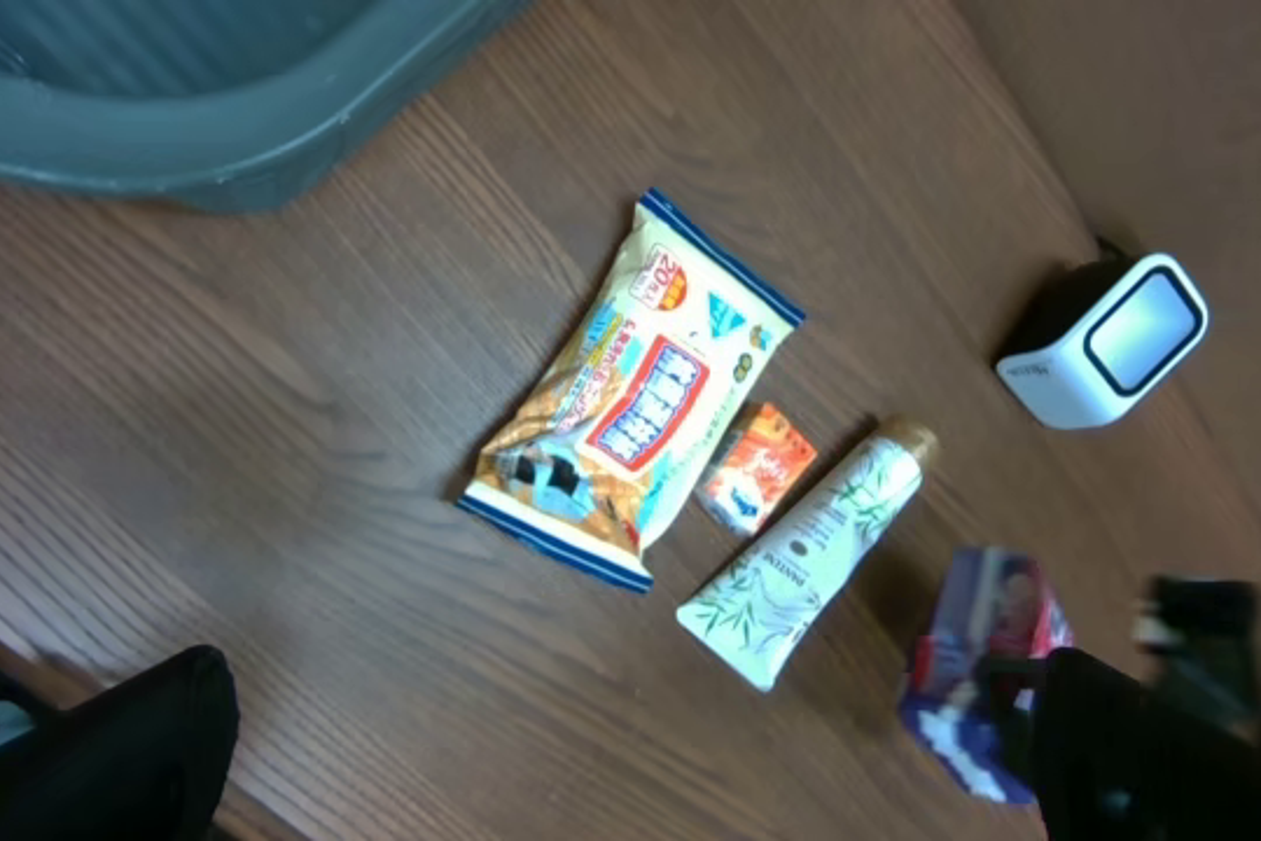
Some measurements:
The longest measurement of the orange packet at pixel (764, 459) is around 7.9 cm.
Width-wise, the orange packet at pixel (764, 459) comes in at 5.5 cm.
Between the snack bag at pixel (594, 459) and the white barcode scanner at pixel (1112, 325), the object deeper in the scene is the white barcode scanner.
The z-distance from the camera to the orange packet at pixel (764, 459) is 49.7 cm.
